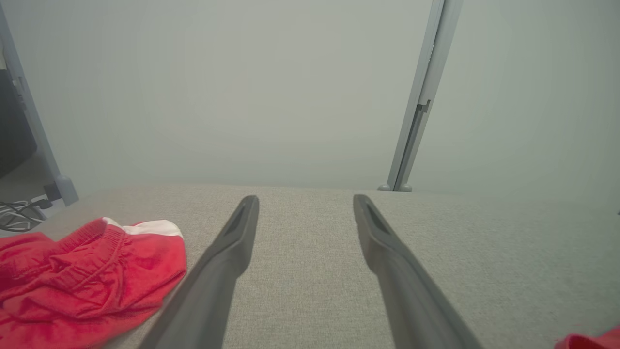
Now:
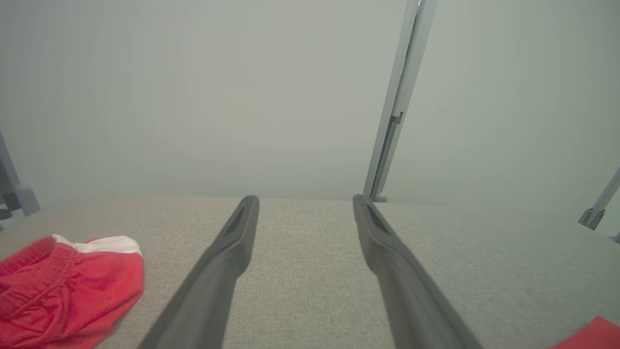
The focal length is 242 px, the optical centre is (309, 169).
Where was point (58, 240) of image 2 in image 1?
[108, 222]
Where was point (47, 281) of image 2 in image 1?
[103, 259]
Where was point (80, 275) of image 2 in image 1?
[131, 254]
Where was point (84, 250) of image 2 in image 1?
[132, 232]
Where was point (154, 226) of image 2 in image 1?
[191, 211]
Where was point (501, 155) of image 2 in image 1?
[534, 144]
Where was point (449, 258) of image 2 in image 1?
[483, 247]
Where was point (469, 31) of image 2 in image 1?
[502, 13]
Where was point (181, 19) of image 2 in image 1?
[208, 12]
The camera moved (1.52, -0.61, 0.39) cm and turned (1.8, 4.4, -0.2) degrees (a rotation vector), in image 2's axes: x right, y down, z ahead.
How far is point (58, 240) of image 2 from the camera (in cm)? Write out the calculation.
Same point in image 1: (108, 222)
Lens distortion: too large to triangulate
Depth by eye: about 20.0 cm
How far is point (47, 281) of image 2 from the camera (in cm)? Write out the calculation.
Same point in image 1: (103, 259)
Lens distortion: too large to triangulate
Depth by eye: about 16.0 cm
